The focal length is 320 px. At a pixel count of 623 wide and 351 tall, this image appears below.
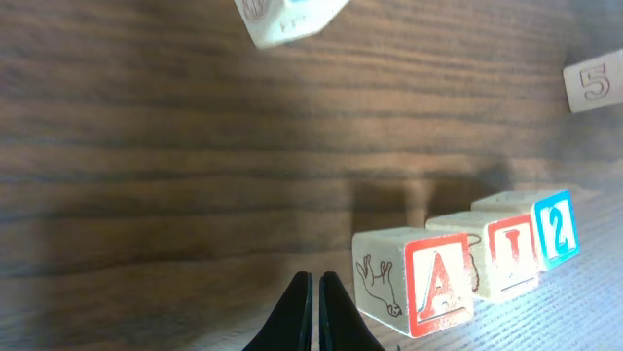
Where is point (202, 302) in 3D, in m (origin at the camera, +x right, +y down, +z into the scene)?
(-0.035, 0.040, 0.099)

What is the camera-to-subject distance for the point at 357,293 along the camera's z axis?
0.392 feet

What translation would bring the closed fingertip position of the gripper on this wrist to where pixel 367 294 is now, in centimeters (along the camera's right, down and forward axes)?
(2.0, 0.9, 1.8)

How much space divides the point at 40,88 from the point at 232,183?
0.058 metres

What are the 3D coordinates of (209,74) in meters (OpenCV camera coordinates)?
(-0.035, -0.034, 0.105)

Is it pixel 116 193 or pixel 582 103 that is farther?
pixel 582 103

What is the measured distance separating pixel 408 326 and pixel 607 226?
0.704 ft

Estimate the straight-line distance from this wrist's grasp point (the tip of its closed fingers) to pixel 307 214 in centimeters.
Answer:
2.9

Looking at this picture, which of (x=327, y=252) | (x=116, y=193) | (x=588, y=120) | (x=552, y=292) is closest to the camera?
(x=116, y=193)

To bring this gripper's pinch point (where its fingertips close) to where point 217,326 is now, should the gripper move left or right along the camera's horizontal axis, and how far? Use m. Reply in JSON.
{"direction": "left", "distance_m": 0.030}

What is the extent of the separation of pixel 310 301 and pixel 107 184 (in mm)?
66

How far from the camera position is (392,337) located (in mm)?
131

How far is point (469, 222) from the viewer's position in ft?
0.403

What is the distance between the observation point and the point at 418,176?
143mm

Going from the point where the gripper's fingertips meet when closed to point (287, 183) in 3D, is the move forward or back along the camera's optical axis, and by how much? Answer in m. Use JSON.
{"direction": "forward", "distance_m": 0.020}

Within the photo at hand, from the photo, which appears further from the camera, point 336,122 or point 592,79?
point 592,79

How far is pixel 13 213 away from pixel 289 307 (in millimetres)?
76

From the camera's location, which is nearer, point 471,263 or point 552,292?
point 471,263

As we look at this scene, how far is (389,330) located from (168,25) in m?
0.140

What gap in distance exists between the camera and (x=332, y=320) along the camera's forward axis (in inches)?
2.53

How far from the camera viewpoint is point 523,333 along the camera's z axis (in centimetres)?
16.9

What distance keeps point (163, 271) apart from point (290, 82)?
0.077 meters

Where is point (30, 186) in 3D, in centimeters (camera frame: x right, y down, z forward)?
(-7.5, 0.3, 8.3)

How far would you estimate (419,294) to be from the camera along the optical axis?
3.90 inches

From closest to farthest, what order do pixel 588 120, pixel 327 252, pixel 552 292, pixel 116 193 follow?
pixel 116 193 → pixel 327 252 → pixel 552 292 → pixel 588 120

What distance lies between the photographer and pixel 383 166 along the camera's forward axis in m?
0.135

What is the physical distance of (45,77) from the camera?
8.6 cm
